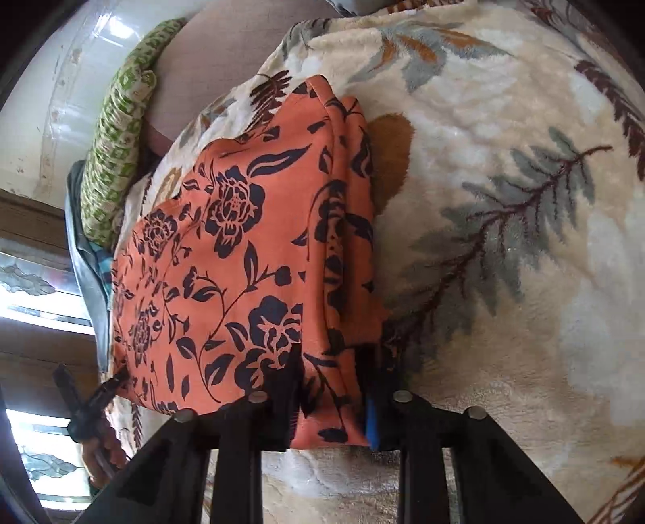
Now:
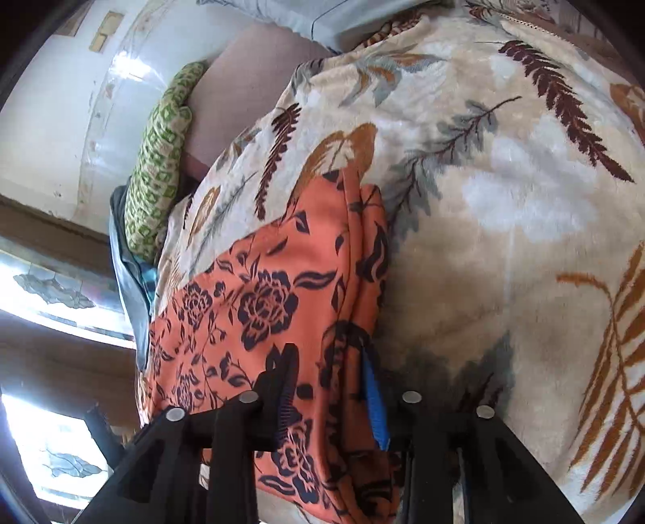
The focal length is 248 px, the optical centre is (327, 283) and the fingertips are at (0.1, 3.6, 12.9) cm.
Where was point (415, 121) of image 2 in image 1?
[477, 134]
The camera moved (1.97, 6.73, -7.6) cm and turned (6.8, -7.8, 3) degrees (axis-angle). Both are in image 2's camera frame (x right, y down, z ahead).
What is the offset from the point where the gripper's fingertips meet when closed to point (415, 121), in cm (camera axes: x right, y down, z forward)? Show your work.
Match in image 1: (477, 134)
Lens distortion: too large to triangulate
Estimated depth ≈ 18.3 cm
Right of the camera ≈ 8.2 cm
Down from the camera ≈ -15.1 cm
Offset = (right, down, depth) - fingertips = (8.2, -15.1, 18.3) - (0.1, 3.6, 12.9) = (8.1, -18.7, 5.4) cm
Is that point where the fingertips would close? no
